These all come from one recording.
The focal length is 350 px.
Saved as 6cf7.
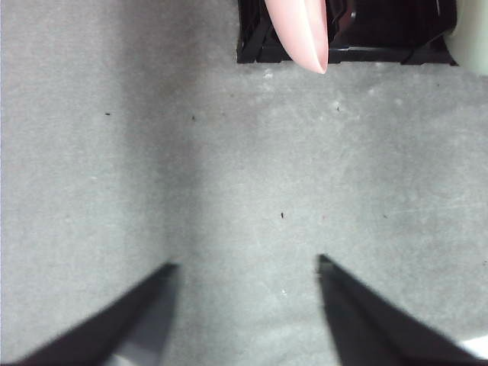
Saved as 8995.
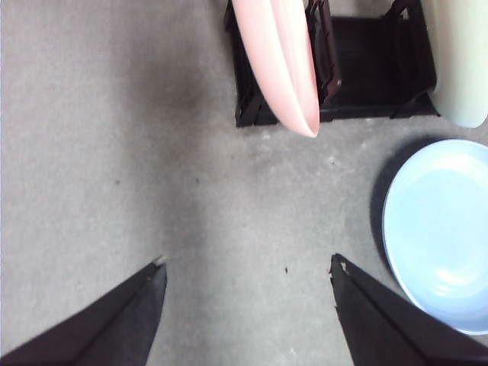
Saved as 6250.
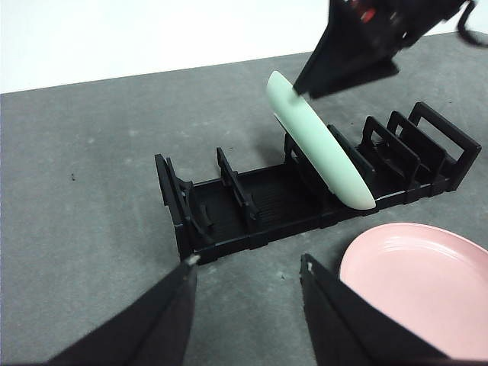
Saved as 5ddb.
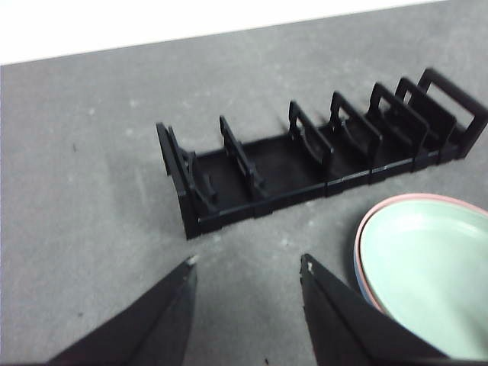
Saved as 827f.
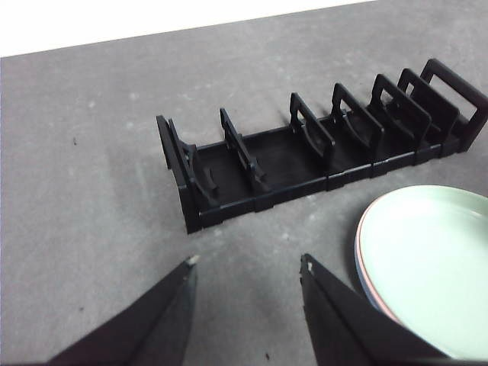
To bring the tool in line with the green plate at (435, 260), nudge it right.
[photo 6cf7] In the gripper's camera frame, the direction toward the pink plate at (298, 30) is up.
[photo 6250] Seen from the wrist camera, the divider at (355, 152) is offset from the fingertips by 0.133 metres to the right.
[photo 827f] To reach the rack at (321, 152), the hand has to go right.
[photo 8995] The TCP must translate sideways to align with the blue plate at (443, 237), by 0.212 metres to the right.
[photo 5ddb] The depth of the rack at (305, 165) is 0.461 metres.
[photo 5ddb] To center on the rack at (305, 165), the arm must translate right.
